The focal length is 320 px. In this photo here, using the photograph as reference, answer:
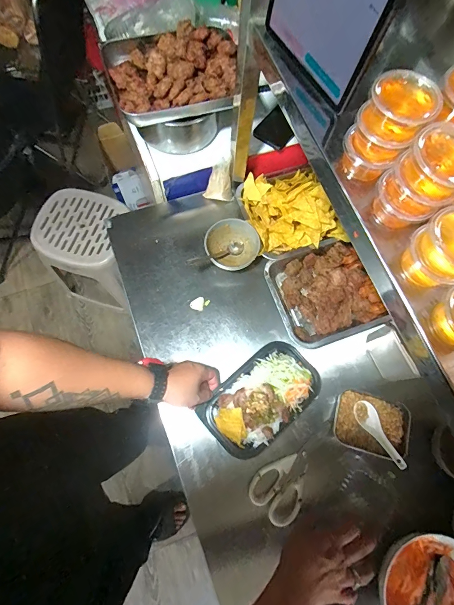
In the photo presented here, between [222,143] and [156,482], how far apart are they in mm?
1260

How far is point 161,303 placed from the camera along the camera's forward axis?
0.69 m

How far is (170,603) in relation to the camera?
1.20 metres

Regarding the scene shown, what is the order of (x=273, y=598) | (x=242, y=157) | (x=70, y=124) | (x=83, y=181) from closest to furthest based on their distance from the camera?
(x=273, y=598) → (x=242, y=157) → (x=83, y=181) → (x=70, y=124)

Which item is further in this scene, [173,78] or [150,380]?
[173,78]

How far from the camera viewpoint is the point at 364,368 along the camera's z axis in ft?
2.23

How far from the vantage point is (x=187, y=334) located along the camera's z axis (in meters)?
0.67

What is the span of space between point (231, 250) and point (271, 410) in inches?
13.61

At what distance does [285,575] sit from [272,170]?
0.76 metres

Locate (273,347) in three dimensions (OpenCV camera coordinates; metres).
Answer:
(0.093, 0.090, 0.648)

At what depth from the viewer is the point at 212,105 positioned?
2.026 feet

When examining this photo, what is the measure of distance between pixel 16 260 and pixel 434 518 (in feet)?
6.07

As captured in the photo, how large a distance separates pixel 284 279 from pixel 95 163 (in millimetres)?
1378

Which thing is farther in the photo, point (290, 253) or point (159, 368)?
point (290, 253)

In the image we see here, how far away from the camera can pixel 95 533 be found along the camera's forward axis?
1.03m

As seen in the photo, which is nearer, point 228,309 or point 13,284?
point 228,309

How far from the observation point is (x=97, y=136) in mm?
1462

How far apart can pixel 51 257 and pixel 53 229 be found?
10.3cm

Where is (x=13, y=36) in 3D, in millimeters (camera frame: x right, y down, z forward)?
(-661, -823, 1013)

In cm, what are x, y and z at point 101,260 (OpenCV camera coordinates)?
(-43.2, -14.3, 111.6)

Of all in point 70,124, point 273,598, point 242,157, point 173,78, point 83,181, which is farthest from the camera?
point 70,124

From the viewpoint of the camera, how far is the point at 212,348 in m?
0.67

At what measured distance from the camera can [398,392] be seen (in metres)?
0.67
